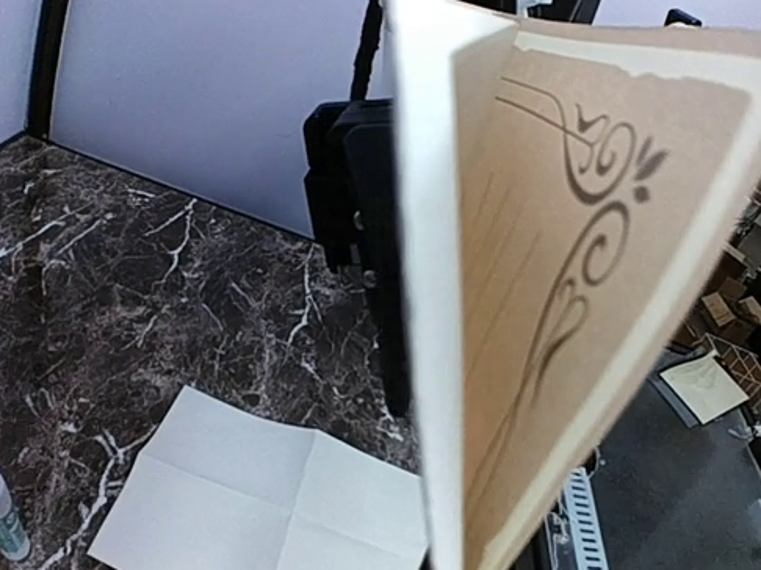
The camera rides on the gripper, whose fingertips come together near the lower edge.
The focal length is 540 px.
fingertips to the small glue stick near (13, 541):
0.33 m.
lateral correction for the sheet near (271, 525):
Left.
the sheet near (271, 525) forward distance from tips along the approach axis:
0.19 m.
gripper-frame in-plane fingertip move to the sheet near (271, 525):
0.14 m left, then 0.24 m down.
